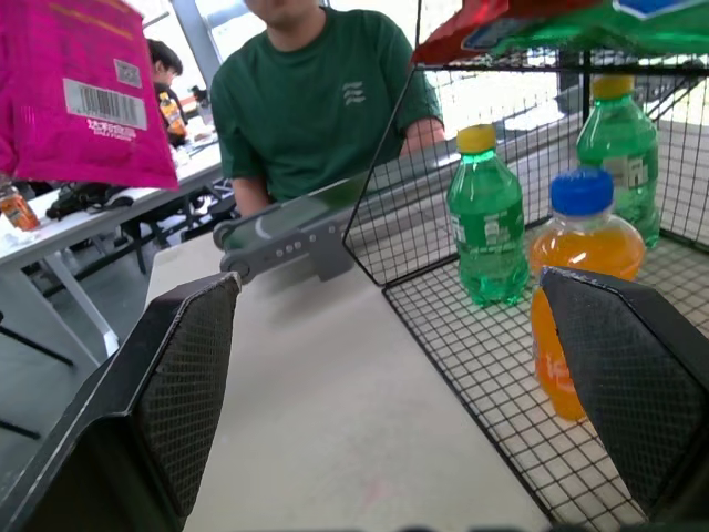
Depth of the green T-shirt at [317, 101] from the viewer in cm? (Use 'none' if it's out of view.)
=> around 83.5 cm
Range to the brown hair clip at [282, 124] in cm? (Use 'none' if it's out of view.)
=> none
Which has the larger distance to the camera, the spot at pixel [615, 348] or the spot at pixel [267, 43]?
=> the spot at pixel [267, 43]
